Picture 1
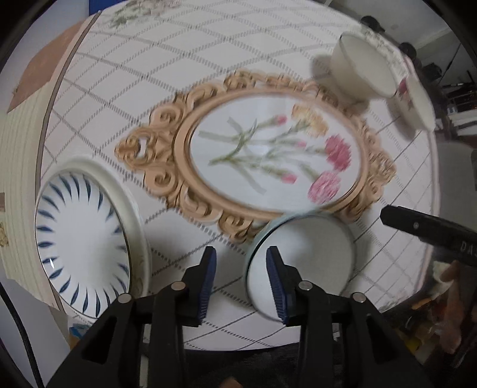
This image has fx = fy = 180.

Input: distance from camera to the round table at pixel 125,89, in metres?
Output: 0.172
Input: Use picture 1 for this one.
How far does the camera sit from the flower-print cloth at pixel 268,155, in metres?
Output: 0.202
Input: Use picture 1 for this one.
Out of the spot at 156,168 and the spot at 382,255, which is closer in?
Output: spot at 156,168
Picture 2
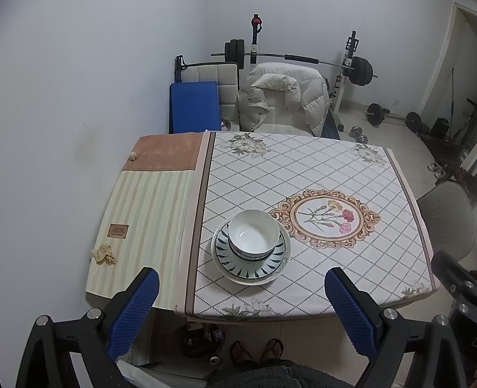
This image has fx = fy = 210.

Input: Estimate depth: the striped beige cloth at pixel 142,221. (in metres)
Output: 0.622
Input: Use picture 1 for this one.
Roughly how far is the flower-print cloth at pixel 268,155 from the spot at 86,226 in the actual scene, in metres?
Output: 0.238
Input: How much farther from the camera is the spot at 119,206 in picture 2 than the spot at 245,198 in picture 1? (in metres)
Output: 0.453
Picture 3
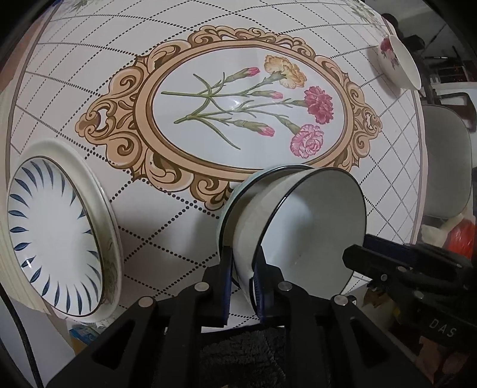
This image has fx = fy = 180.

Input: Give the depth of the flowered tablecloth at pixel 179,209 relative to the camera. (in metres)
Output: 0.171
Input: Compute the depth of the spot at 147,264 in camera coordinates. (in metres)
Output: 0.175
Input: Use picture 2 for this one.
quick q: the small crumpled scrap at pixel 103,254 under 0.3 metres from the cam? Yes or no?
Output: No.
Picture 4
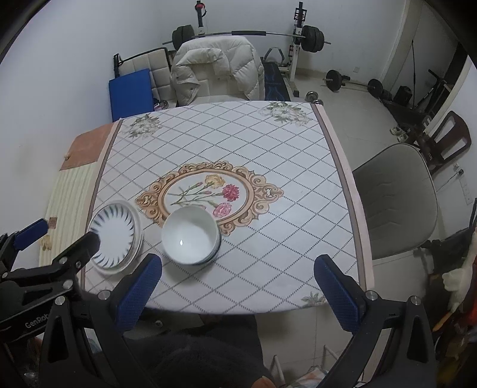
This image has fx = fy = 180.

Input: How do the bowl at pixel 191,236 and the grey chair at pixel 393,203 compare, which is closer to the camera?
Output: bowl
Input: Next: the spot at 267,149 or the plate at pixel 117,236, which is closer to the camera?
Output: plate at pixel 117,236
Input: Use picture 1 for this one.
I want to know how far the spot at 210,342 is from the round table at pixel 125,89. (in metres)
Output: 0.382
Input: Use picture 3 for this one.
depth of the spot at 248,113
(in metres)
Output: 0.166
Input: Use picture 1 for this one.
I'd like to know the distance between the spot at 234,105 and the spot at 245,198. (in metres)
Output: 0.109
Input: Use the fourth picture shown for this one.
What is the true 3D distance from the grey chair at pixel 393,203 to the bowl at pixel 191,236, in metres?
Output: 0.659
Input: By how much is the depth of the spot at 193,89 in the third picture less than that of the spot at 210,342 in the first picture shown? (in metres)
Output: 0.069
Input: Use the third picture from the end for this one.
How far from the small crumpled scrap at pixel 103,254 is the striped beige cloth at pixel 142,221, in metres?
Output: 0.168
